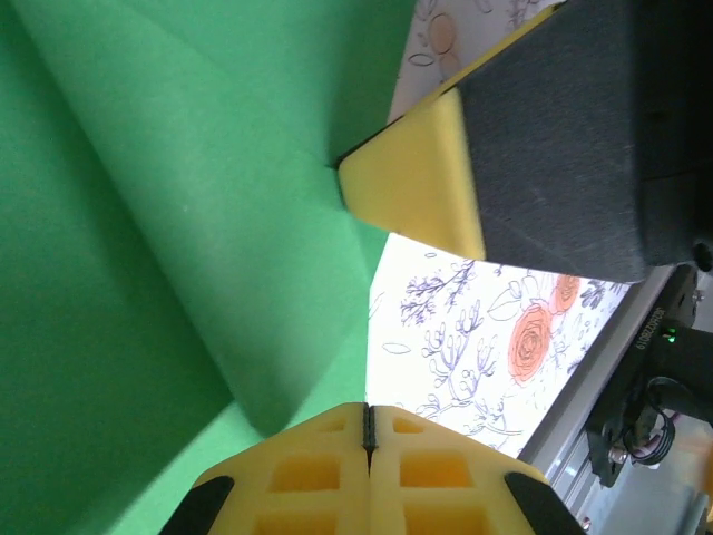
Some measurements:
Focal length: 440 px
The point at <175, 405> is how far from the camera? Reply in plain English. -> From where the picture was taken, the point at <175, 405> is about 3.8 inches away.
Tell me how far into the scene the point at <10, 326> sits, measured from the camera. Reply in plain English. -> In this image, the depth of the point at <10, 326> is roughly 2.9 inches.
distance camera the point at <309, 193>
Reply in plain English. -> The point at <309, 193> appears at a camera distance of 4.1 inches.
